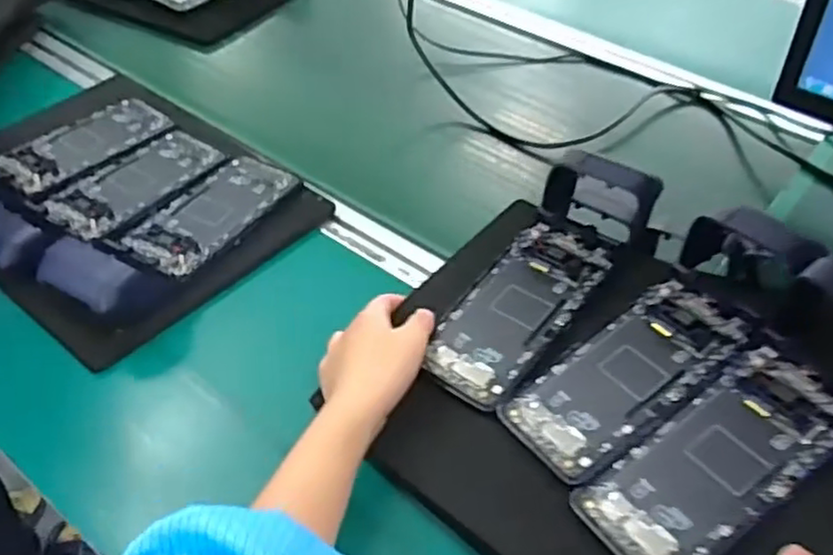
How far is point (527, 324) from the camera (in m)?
0.502
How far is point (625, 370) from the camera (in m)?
0.445
